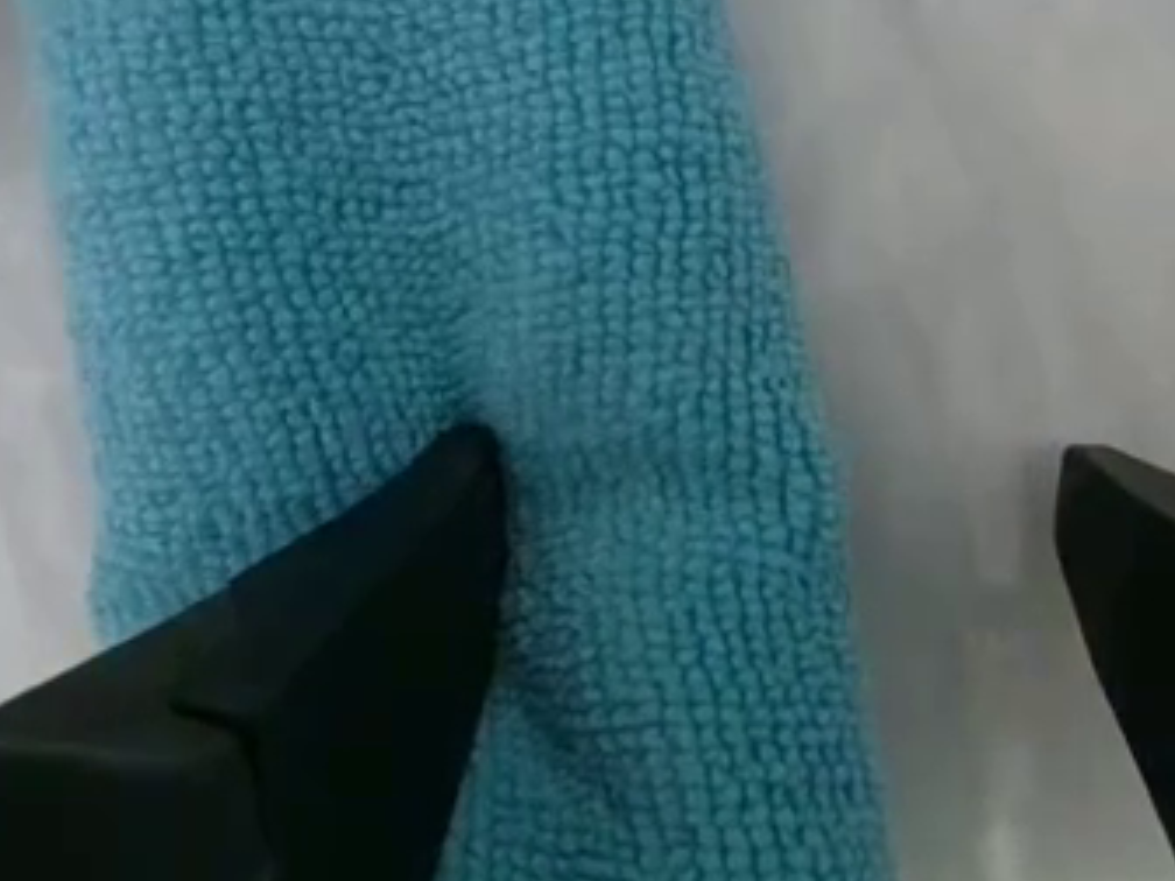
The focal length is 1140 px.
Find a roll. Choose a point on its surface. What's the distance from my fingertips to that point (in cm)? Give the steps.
Where the fingertips would meet: pixel (793, 516), depth ~ 11.0 cm
Roll: pixel (400, 134), depth ~ 11.3 cm
Ahead = object depth - fingertip depth = 11.3 - 11.0 = 0.3 cm
Right of the fingertips ~ -3.9 cm
Down from the fingertips ~ -3.7 cm
Distance = sqrt(ahead**2 + right**2 + down**2) = sqrt(0.3**2 + (-3.9)**2 + (-3.7)**2) = 5.4 cm
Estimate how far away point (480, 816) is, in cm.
10.7
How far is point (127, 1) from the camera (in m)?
0.11
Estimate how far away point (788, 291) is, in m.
0.11
